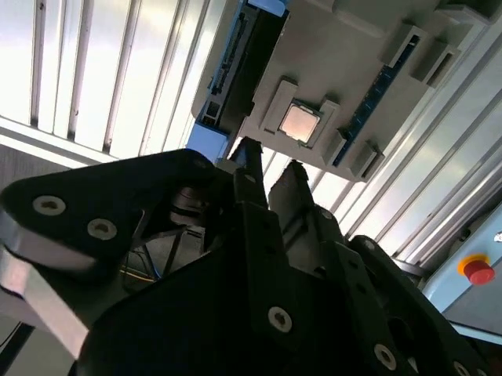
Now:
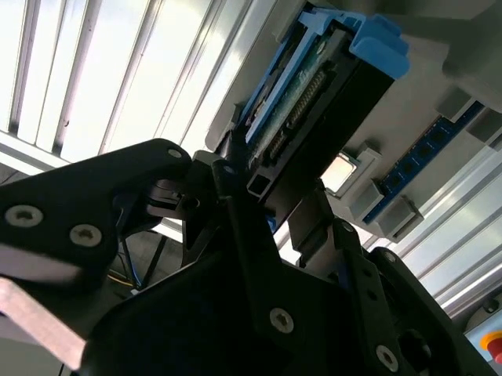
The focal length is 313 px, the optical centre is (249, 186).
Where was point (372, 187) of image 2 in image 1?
[338, 135]
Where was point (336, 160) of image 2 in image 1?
[303, 114]
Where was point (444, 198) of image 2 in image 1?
[407, 137]
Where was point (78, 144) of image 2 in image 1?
[88, 129]
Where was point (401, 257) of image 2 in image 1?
[378, 199]
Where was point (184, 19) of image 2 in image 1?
[161, 11]
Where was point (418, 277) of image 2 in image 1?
[397, 217]
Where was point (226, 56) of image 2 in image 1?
[199, 38]
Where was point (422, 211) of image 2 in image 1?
[387, 152]
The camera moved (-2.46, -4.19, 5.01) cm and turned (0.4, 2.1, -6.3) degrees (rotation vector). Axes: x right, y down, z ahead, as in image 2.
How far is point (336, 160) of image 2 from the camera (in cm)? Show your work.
Same point in image 1: (303, 114)
Lens distortion: small
Without the rotation = (303, 114) rotated by (-0.4, -2.1, 6.3) degrees = (299, 122)
Shift in y = 122 - 160 = -38 px
Pixels from centre = 122 - 186 = -64 px
Depth = (focal length · move down - pixels from centre · move ahead) / shift = (313 · (-4.19) - (-64) · 5.01) / (-38) = (-1311.47 - (-320.64)) / (-38) = -990.83 / (-38) = 26.1 cm
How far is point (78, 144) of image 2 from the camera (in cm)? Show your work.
Same point in image 1: (88, 129)
Lens distortion: small
Without the rotation = (88, 129) rotated by (-0.4, -2.1, 6.3) degrees = (81, 112)
Shift in y = 112 - 144 = -32 px
Pixels from centre = 112 - 186 = -74 px
Depth = (focal length · move down - pixels from centre · move ahead) / shift = (313 · (-4.19) - (-74) · 5.01) / (-32) = (-1311.47 - (-370.74)) / (-32) = -940.73 / (-32) = 29.4 cm
